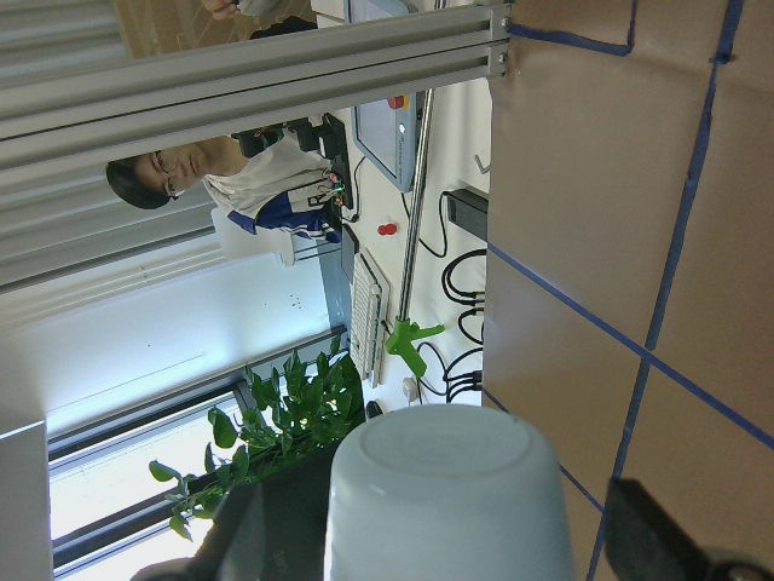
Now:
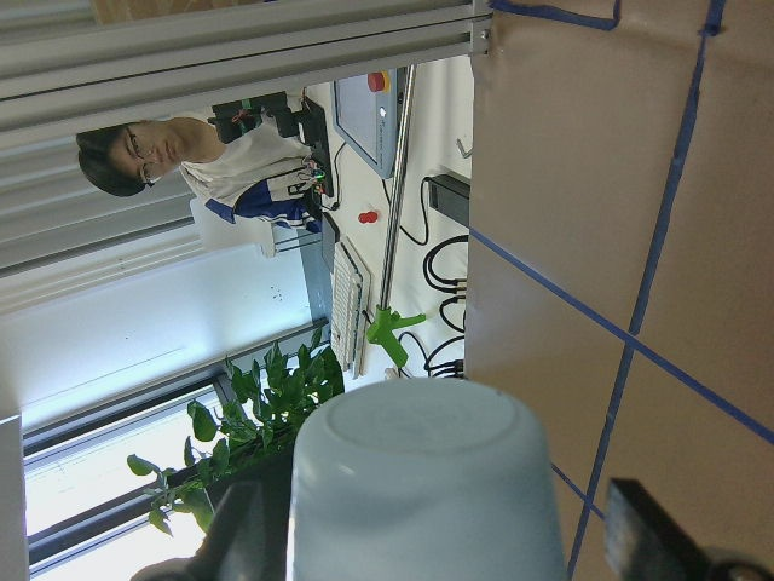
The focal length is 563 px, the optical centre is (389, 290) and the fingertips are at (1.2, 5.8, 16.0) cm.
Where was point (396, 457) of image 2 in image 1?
[421, 479]
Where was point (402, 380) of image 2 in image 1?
[425, 407]
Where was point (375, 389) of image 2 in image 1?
[402, 415]
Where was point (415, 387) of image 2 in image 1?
[438, 414]
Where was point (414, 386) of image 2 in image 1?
[437, 413]
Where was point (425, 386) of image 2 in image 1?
[447, 413]
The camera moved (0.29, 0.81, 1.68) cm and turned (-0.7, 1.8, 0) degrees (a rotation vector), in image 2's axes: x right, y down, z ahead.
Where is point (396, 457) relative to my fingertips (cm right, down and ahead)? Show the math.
Match in image 1: (421, 479)
Lens distortion: small
Corrected for the turn = (421, 479) rotated by (0.7, -1.8, 0) degrees = (403, 471)
Disparity in y = 471 - 457 = 14 px
Pixels from centre = 471 - 290 = 181 px
Depth = (focal length × move down - pixels from centre × move ahead) / disparity = (563 × 0.81 - 181 × 1.68) / 14 = (456.03 - 304.08) / 14 = 151.95 / 14 = 10.9 cm
Right of the camera = (x - centre x) × depth / focal length = (396 - 389) × 10.9 / 563 = 0.1 cm
Down from the camera = (y - centre y) × depth / focal length = (457 - 290) × 10.9 / 563 = 3.2 cm
From the fingertips = (right, down, depth) - fingertips = (0.1, 3.2, 10.9) - (1.2, 5.8, 16.0) = (-1.1, -2.6, -5.1) cm
Is that point where the fingertips would close? no
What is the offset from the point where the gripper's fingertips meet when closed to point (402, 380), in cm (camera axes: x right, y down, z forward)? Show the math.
Match in image 1: (425, 407)
Lens distortion: small
Corrected for the turn = (425, 407) rotated by (0.7, -1.8, 0) degrees = (407, 400)
Disparity in y = 400 - 380 = 20 px
Pixels from centre = 400 - 290 = 110 px
Depth = (focal length × move down - pixels from centre × move ahead) / disparity = (563 × 0.81 - 110 × 1.68) / 20 = (456.03 - 184.8) / 20 = 271.23 / 20 = 13.6 cm
Right of the camera = (x - centre x) × depth / focal length = (402 - 389) × 13.6 / 563 = 0.3 cm
Down from the camera = (y - centre y) × depth / focal length = (380 - 290) × 13.6 / 563 = 2.2 cm
From the fingertips = (right, down, depth) - fingertips = (0.3, 2.2, 13.6) - (1.2, 5.8, 16.0) = (-0.9, -3.6, -2.4) cm
Is that point where the fingertips would close? no
